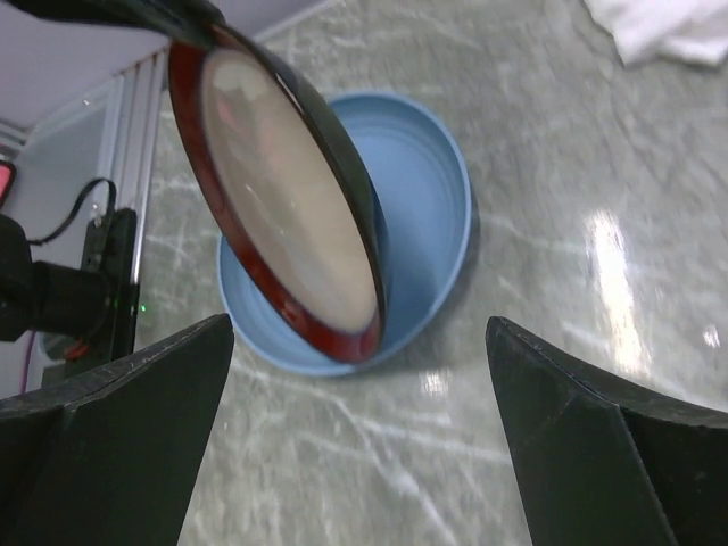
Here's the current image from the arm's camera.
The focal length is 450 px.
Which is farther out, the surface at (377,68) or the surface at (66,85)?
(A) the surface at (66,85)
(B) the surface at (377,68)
A
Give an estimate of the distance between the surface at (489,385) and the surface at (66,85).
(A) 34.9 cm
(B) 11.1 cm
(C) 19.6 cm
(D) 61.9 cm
D
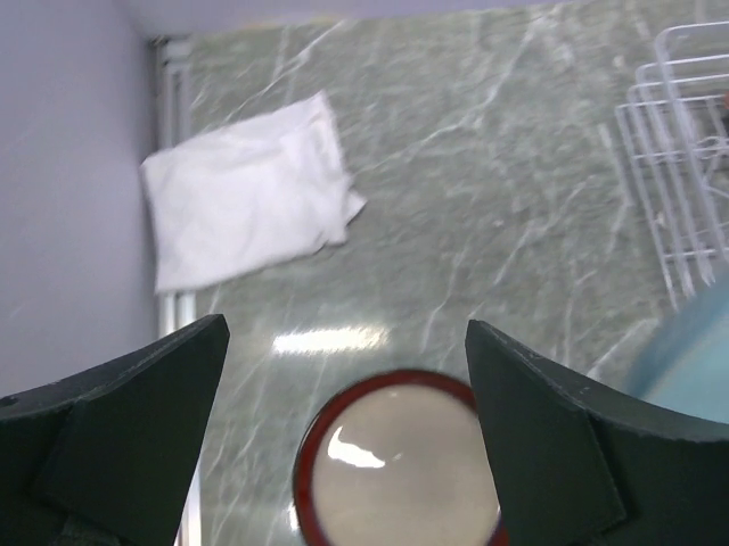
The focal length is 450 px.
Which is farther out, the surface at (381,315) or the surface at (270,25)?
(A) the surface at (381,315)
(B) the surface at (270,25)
B
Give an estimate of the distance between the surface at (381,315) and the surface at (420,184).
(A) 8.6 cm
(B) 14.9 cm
B
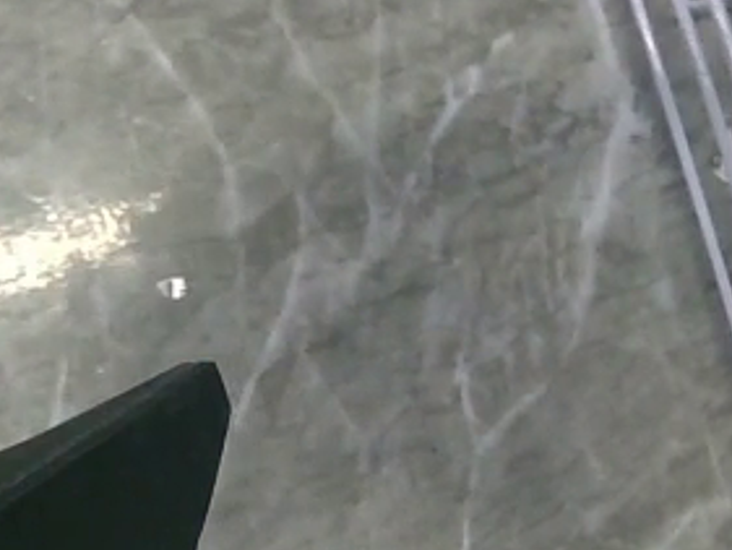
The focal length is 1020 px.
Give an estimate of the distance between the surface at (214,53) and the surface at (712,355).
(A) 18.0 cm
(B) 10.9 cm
A
